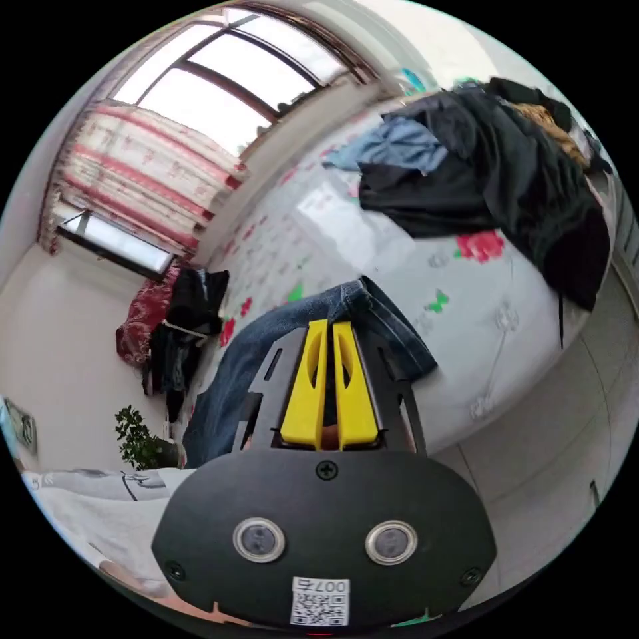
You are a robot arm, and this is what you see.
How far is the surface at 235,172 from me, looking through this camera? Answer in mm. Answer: 1133 mm.
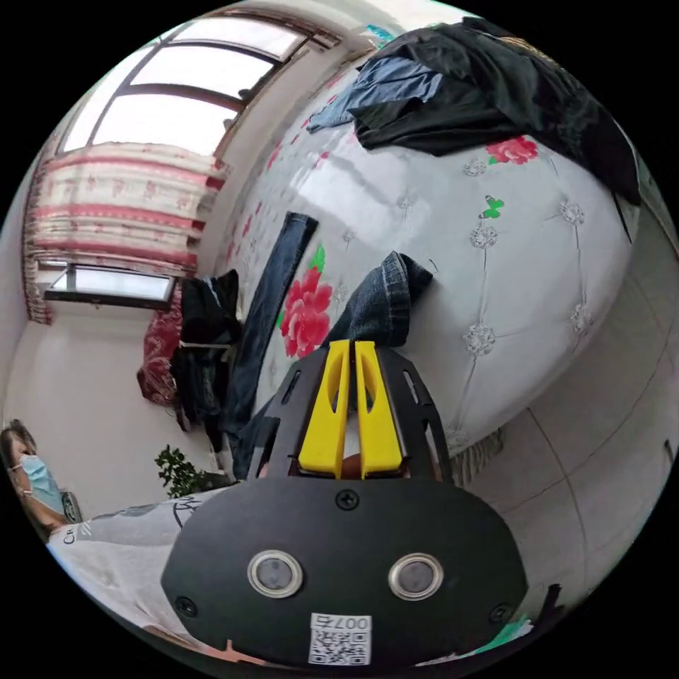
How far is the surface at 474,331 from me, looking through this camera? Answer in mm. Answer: 170 mm.
